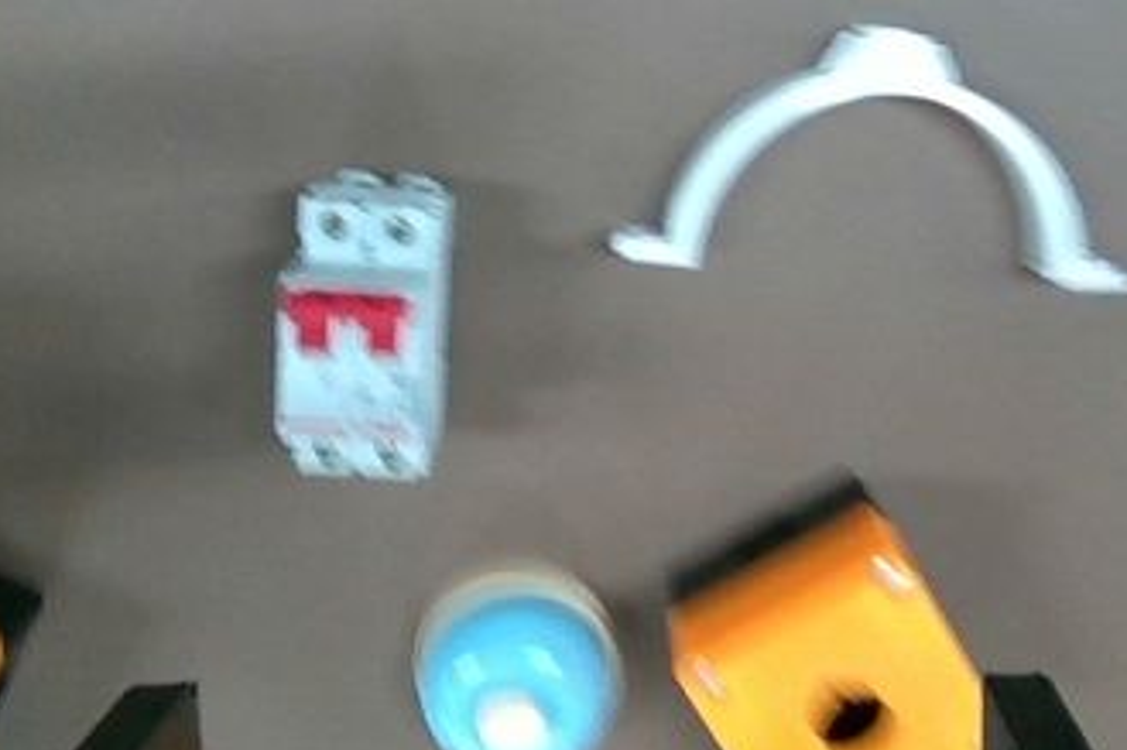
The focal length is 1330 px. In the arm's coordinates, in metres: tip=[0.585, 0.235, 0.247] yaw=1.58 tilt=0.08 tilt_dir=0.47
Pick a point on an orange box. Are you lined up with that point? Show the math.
Orange box: at (827, 720)
Going straight down, the gripper lands at: (607, 264)
Error right in the picture ≈ 0.060 m
Error up in the picture ≈ -0.123 m
Picture right, in the arm's axes = (cos(yaw), sin(yaw)) = (cos(1.58), sin(1.58)) = (-0.009, 1.000)
Picture up, in the arm's axes = (-sin(yaw), cos(yaw)) = (-1.000, -0.009)
Move = error right · picture right + error up · picture up = 0.060 · (-0.009, 1.000) + (-0.123) · (-1.000, -0.009) = (0.122, 0.061) m
Goal = tip + move = (0.585, 0.235) + (0.122, 0.061) = (0.707, 0.296) m
Length of the move = √(0.122² + 0.061²) = 0.136 m
Lined up (within 0.02 m)? 0.136 ≥ 0.02, so no
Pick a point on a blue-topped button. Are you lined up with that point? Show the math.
Blue-topped button: at (522, 683)
Going straight down, the gripper lands at: (607, 264)
Error right in the picture ≈ -0.028 m
Error up in the picture ≈ -0.118 m
Picture right, in the arm's axes = (cos(yaw), sin(yaw)) = (cos(1.58), sin(1.58)) = (-0.009, 1.000)
Picture up, in the arm's axes = (-sin(yaw), cos(yaw)) = (-1.000, -0.009)
Move = error right · picture right + error up · picture up = -0.028 · (-0.009, 1.000) + (-0.118) · (-1.000, -0.009) = (0.118, -0.027) m
Goal = tip + move = (0.585, 0.235) + (0.118, -0.027) = (0.703, 0.208) m
Length of the move = √(0.118² + (-0.027)²) = 0.121 m
Lined up (within 0.02 m)? 0.121 ≥ 0.02, so no
